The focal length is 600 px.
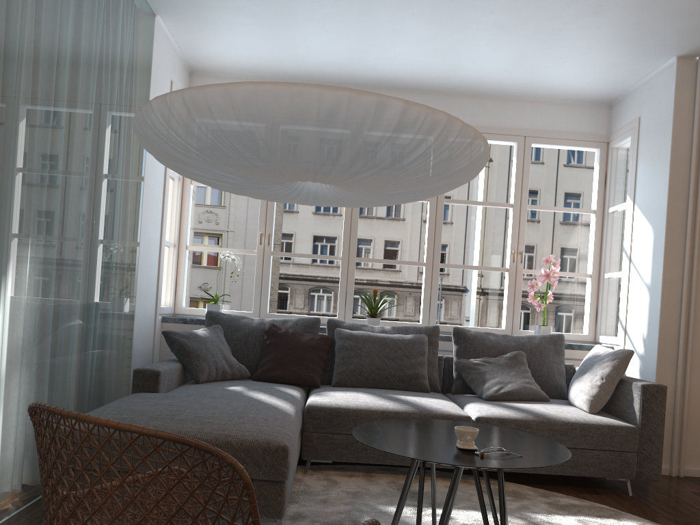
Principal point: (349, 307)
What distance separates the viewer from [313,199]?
2787 millimetres

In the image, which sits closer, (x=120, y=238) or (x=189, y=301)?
(x=120, y=238)

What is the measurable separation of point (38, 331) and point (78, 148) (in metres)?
0.92

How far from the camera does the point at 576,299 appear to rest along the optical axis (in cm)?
5126

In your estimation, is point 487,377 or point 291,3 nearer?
point 291,3

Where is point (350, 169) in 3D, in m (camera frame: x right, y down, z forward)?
(0.00, -0.50, 2.19)

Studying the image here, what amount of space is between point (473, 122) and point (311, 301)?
185 ft

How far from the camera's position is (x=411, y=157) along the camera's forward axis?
2127 mm

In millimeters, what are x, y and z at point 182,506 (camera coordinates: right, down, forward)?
(-309, 366, 1113)

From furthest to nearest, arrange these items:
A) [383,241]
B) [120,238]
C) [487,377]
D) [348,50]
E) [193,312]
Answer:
[383,241]
[193,312]
[348,50]
[487,377]
[120,238]

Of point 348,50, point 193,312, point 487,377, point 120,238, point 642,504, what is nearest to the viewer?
point 642,504

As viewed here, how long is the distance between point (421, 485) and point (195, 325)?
2760 mm

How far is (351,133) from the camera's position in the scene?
196cm

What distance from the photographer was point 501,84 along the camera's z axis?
4711 millimetres

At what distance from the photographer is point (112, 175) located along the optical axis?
339cm

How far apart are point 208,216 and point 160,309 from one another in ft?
196

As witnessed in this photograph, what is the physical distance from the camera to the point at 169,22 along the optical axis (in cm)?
403

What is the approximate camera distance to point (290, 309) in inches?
2422

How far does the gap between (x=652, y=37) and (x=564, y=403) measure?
238 centimetres

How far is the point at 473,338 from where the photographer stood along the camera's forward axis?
14.2ft

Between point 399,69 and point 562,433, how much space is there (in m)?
2.87

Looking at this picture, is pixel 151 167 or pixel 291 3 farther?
pixel 151 167

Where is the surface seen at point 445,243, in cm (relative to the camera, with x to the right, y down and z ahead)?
(912, -621, 5783)
